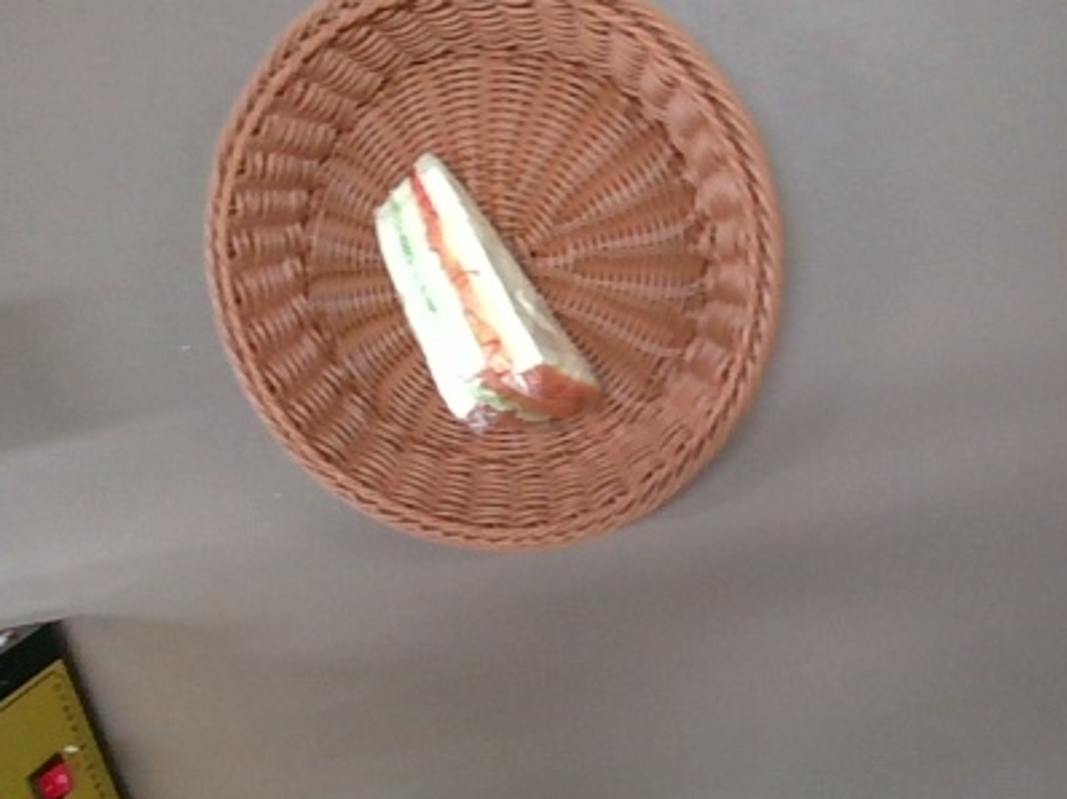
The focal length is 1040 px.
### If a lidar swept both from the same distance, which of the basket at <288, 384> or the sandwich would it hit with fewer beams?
the sandwich

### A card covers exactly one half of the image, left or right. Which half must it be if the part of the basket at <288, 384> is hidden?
left

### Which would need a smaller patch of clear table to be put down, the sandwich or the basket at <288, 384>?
the sandwich

